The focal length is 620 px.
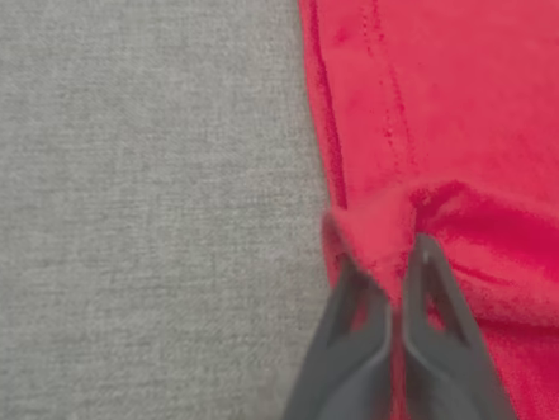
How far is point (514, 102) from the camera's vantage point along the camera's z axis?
5.76 inches

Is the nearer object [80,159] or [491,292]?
[491,292]

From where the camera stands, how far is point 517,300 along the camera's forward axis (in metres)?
0.115

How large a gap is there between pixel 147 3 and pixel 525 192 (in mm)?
109

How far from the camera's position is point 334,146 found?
0.144 metres

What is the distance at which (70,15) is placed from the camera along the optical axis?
17.0 cm

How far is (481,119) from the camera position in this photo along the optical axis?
144 mm

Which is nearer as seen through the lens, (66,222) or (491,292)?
(491,292)

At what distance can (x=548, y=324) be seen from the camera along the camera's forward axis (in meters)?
0.115

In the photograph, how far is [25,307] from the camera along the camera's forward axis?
13.0 centimetres

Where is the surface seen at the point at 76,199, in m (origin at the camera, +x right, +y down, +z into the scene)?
(-0.042, -0.002, 0.142)

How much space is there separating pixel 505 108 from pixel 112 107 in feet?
0.306

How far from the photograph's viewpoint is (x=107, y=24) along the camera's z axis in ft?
0.549

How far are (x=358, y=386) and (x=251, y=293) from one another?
0.058 m

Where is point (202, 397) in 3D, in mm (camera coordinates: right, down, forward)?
(-14, 35, 120)

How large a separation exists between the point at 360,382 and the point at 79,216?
0.279 ft

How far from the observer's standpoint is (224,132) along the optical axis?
0.149 m

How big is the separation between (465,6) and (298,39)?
4.7cm

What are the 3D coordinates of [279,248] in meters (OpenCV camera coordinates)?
(0.000, 0.008, 0.134)
